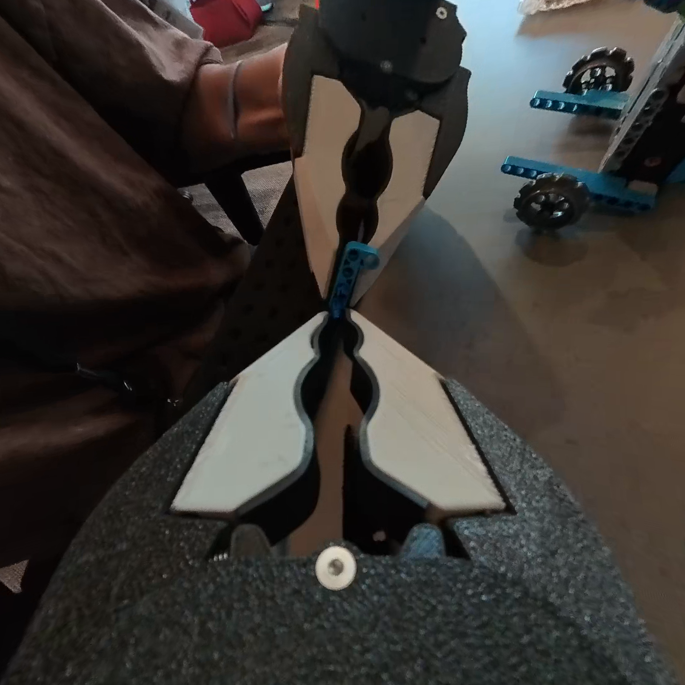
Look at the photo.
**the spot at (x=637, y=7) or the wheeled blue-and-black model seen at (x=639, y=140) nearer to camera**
the wheeled blue-and-black model seen at (x=639, y=140)

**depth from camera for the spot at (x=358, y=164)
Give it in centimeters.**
~19.8 cm

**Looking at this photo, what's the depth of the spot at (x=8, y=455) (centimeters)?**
~22.1 cm

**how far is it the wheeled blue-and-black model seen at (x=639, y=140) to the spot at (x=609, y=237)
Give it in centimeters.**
~5.1 cm

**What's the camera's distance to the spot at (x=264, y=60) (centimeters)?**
~26.5 cm

